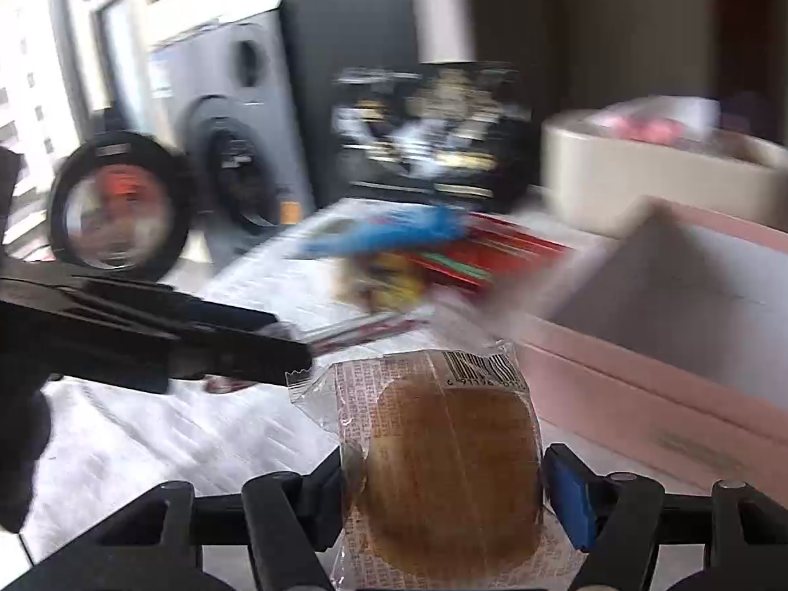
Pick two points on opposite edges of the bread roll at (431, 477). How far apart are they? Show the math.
Physical size ≈ 4.1 cm
Endpoints: (366, 468), (540, 493)
Size in the image = √((540 − 366)² + (493 − 468)²) = 176 px
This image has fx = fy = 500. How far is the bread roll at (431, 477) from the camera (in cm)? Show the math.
Depth = focal length × physical size / size in the image = 500 × 4.1 / 176 = 11.6 cm
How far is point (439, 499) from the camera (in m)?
0.107
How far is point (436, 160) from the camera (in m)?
0.519
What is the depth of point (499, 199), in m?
0.499
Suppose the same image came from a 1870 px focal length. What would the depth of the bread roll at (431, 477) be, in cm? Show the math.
Depth = focal length × physical size / size in the image = 1870 × 4.1 / 176 = 43.6 cm
